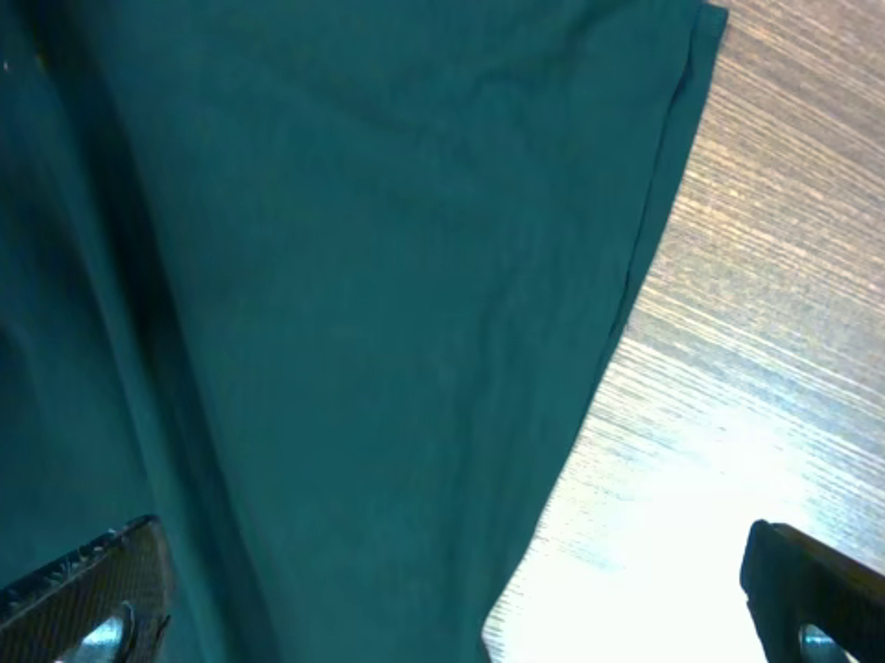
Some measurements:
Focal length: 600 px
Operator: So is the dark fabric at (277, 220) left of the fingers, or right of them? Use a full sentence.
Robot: To line up with the dark fabric at (277, 220), the gripper must shift left.
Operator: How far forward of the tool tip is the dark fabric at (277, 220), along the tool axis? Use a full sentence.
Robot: The along-axis distance from the fingertips to the dark fabric at (277, 220) works out to 17.9 cm.
